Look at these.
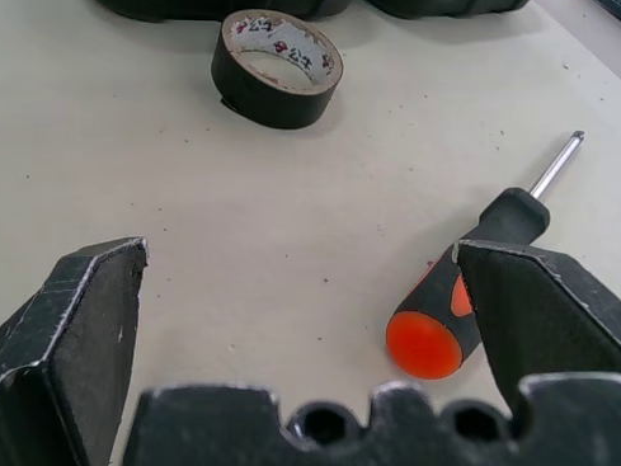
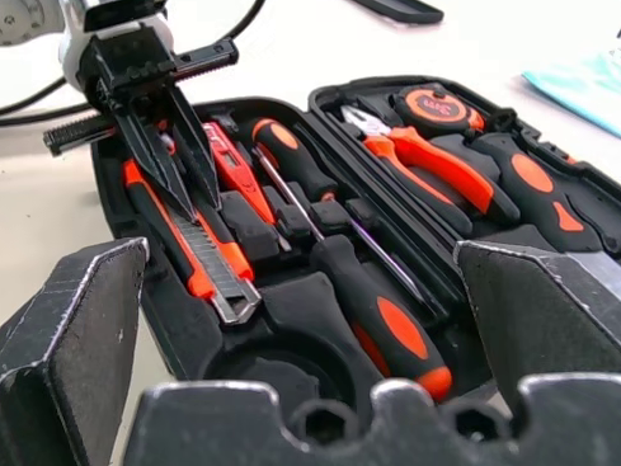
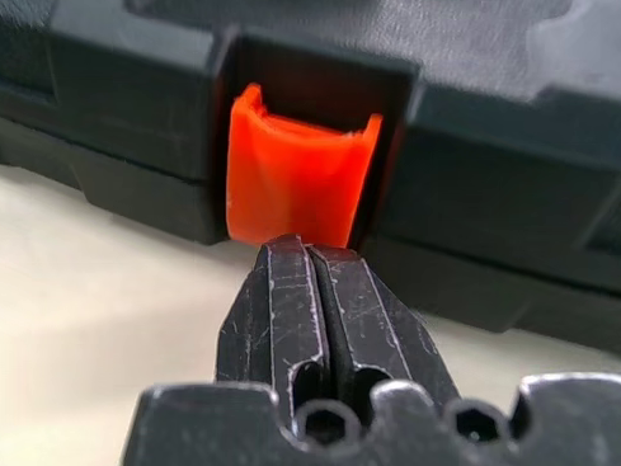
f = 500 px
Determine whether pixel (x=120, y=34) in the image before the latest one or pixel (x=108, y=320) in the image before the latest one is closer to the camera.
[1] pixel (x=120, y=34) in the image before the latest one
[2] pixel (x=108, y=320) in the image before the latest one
[2]
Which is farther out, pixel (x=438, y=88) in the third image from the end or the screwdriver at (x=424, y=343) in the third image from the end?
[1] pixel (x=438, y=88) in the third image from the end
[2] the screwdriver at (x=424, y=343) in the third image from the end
[1]
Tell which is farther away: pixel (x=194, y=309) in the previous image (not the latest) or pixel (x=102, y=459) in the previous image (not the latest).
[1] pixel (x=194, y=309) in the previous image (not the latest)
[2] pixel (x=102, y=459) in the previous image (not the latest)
[1]
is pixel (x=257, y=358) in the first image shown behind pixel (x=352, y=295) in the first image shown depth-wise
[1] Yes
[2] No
[2]
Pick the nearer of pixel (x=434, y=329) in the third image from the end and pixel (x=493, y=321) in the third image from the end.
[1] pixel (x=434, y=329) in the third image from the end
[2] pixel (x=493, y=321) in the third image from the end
[2]
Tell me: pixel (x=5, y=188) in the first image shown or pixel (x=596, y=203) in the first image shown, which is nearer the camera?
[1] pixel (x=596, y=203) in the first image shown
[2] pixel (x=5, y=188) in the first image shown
[2]
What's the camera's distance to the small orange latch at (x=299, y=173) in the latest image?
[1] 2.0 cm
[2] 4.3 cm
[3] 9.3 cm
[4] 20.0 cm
[3]
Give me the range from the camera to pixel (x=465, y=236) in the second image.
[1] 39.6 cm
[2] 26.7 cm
[2]
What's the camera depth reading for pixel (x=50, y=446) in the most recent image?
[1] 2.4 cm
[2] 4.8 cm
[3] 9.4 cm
[3]
